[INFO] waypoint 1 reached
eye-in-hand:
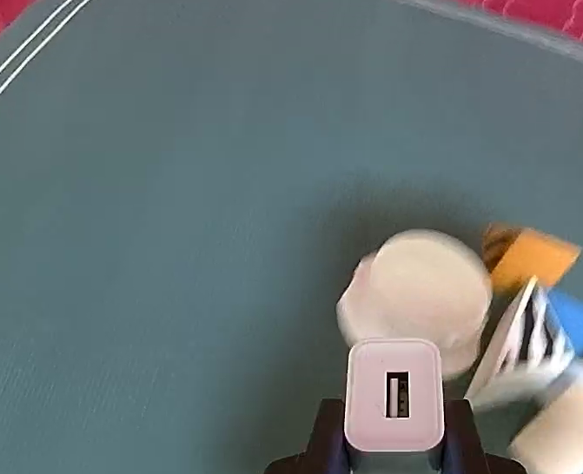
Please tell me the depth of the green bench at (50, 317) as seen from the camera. It's about 20.1 cm away.
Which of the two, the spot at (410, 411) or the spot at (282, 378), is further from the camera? It's the spot at (282, 378).
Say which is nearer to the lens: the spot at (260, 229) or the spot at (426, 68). Should be the spot at (260, 229).
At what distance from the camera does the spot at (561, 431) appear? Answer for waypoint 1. Around 17.6 cm.
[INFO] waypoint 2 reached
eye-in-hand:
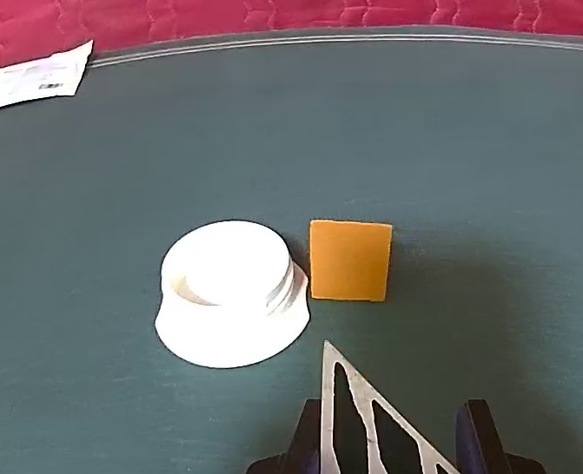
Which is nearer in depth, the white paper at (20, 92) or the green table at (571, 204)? Pretty sure it's the green table.
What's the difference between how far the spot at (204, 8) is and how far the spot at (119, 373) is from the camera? The spot at (204, 8) sits 31.3 cm further back.
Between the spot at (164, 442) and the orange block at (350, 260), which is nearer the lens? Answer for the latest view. The spot at (164, 442).
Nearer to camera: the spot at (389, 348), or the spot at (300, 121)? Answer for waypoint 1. Should be the spot at (389, 348).
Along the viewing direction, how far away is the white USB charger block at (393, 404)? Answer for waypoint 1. Looks like 10.0 cm.
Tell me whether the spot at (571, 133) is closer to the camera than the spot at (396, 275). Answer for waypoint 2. No
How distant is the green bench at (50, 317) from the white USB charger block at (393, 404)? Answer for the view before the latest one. approx 15.5 cm
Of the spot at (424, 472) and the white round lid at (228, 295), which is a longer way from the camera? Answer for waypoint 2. the white round lid at (228, 295)
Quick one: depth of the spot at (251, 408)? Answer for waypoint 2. About 18.1 cm.
